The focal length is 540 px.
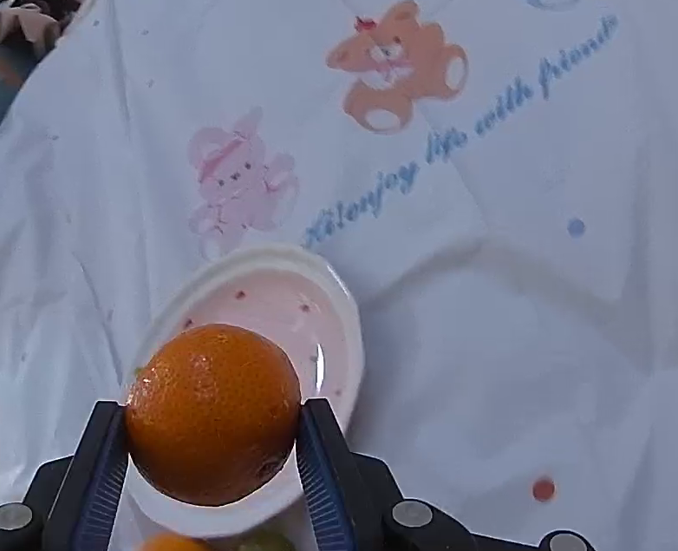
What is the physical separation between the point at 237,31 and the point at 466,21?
0.948 ft

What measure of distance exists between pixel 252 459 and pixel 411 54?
1.177ft

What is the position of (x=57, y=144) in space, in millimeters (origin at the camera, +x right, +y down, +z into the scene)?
(-380, -185, 648)

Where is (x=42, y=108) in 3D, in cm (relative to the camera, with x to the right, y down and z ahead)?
(-43.4, -25.8, 68.8)

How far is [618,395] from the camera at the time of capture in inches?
8.69

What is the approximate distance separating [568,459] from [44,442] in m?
0.404

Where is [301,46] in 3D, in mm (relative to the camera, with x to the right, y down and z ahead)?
(-28, -215, 473)

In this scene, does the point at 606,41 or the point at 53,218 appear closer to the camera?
the point at 606,41

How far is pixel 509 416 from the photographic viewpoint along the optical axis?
0.245m

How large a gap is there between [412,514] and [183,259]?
0.389m

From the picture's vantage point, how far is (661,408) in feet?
0.674

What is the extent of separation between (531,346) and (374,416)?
92 mm

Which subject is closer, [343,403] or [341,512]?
[341,512]

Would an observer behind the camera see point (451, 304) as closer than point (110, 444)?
No

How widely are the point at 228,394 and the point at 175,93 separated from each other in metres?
0.524

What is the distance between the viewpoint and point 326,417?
0.114m

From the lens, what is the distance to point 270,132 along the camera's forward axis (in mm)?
450

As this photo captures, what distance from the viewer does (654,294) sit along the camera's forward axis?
0.750 feet

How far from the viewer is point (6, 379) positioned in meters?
0.479

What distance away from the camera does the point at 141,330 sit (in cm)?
42.5

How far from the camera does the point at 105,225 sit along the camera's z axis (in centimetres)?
51.5

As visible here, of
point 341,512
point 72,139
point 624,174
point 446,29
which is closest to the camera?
point 341,512

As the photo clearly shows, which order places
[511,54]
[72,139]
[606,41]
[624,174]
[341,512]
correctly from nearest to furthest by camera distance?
[341,512] → [624,174] → [606,41] → [511,54] → [72,139]
